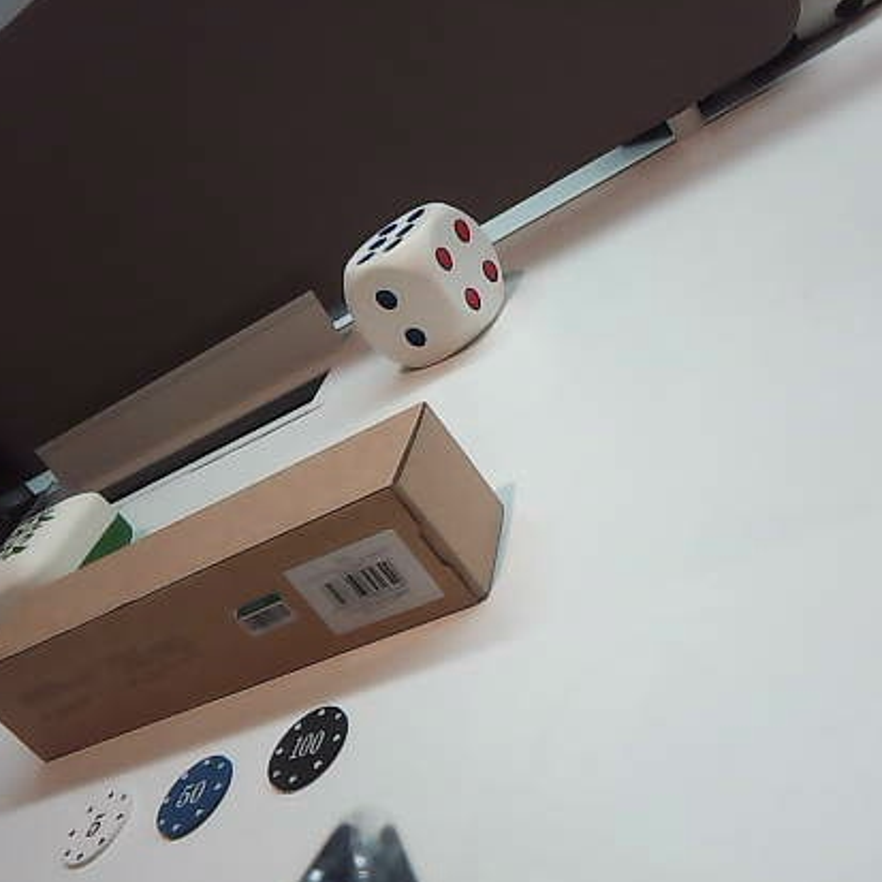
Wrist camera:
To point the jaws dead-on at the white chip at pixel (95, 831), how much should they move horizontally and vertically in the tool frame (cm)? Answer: It's 15.9 centimeters left and 29.6 centimeters down in the gripper's frame.
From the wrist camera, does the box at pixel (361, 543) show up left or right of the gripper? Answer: Should be left.
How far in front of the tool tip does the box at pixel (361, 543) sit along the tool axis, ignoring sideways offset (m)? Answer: Something like 0.256 meters.
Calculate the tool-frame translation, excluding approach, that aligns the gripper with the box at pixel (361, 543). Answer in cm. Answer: The sideways and vertical offset from the gripper's axis to the box at pixel (361, 543) is 3.5 centimeters left and 15.9 centimeters down.
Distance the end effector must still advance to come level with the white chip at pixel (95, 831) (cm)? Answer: 22.0 centimeters forward.
